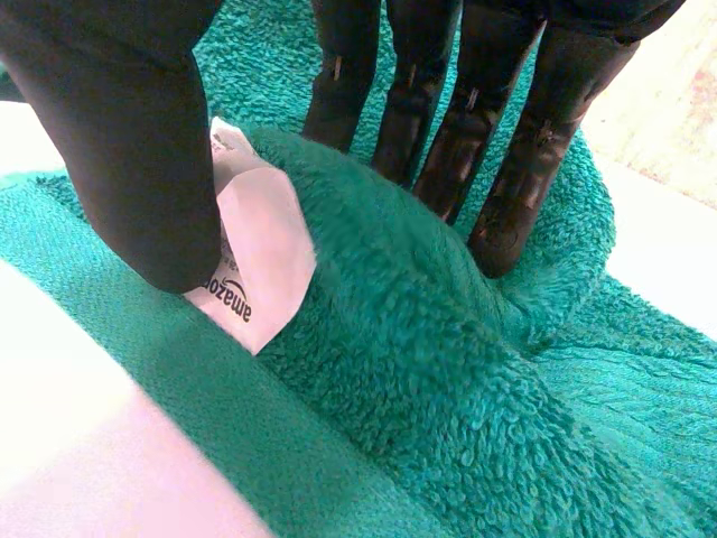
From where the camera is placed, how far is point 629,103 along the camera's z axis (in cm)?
53.0

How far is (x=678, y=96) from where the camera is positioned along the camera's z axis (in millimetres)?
499

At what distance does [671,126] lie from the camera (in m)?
0.509

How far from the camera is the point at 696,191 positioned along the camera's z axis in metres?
0.510

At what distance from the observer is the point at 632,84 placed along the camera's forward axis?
1.718ft

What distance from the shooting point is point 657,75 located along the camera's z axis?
50.6 cm

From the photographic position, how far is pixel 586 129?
0.567 metres

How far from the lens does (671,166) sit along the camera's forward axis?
20.43 inches
